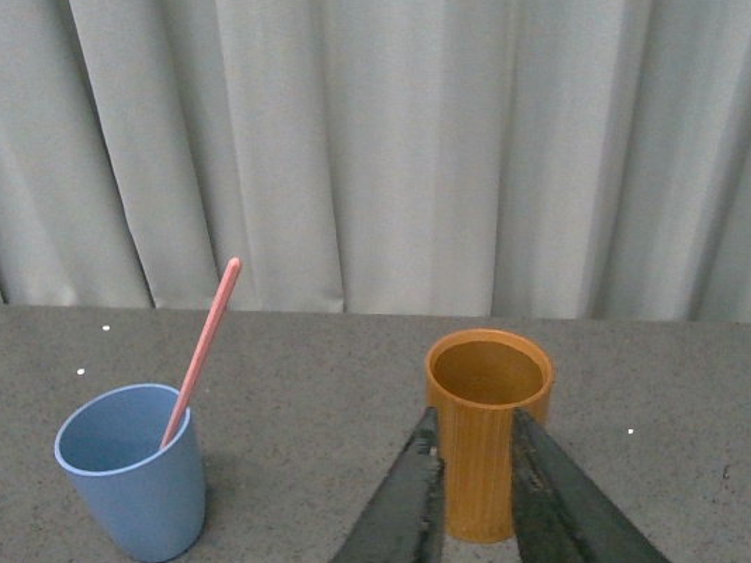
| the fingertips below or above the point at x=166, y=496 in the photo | above |
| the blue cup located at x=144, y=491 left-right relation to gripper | left |
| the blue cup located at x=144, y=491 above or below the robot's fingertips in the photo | below |
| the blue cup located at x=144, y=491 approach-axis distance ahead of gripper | 15.3 centimetres |
